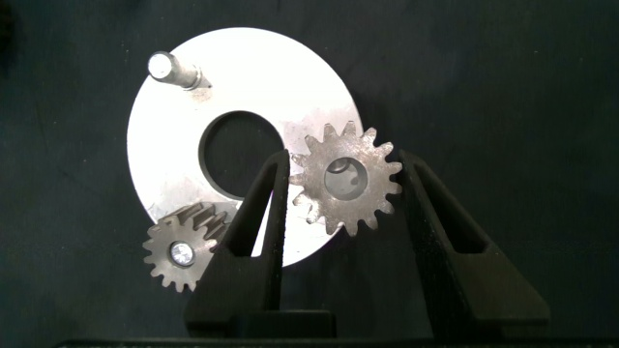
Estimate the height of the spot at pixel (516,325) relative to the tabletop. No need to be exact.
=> 117 millimetres
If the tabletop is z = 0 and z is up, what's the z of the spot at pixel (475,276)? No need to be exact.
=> 109 millimetres
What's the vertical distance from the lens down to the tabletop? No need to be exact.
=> 178 millimetres
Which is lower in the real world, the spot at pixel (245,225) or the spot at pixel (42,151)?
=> the spot at pixel (42,151)
